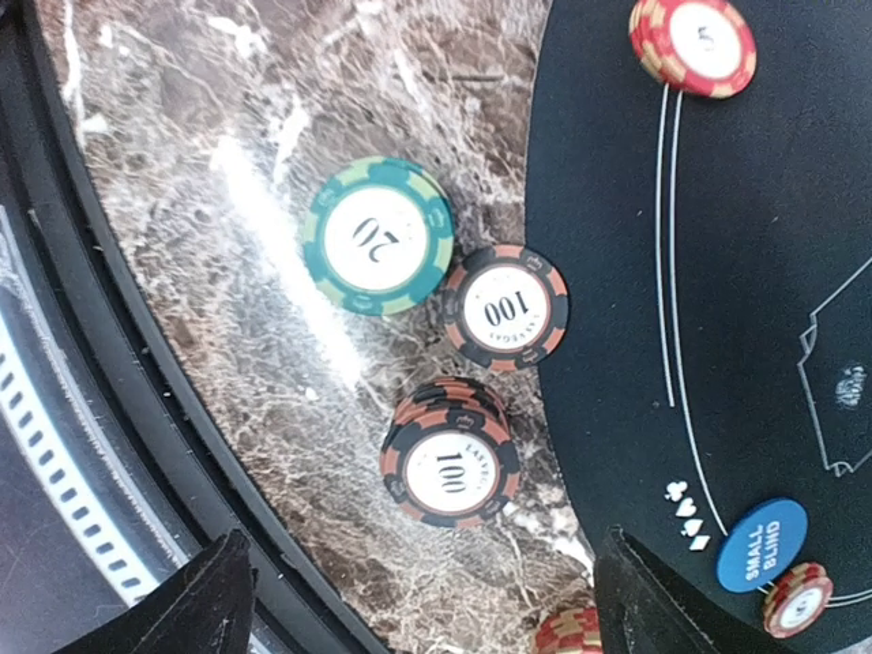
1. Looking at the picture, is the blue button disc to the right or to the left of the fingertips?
right
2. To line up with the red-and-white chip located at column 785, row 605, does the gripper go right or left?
right
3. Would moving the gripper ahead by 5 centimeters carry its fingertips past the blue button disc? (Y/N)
Y
